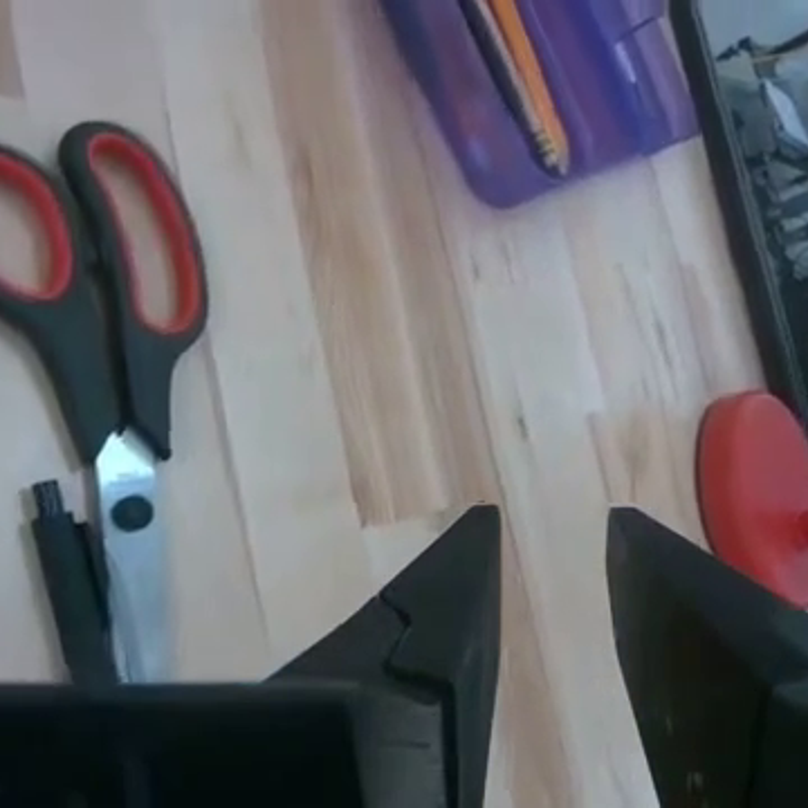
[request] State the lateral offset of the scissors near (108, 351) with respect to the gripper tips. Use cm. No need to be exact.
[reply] Seen from the wrist camera, the scissors near (108, 351) are offset from the fingertips by 12cm to the left.
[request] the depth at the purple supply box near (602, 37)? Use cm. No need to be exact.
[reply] Along the camera's viewing axis, the purple supply box near (602, 37) is 45cm out.
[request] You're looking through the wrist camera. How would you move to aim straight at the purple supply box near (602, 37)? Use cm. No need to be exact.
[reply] Pointing the fingers straight at the purple supply box near (602, 37) calls for a shift of 6cm to the right and 11cm up.
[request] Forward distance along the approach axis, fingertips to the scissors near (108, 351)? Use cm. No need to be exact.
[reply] Looking down the gripper's axis, the fingertips are behind the scissors near (108, 351) by 10cm.
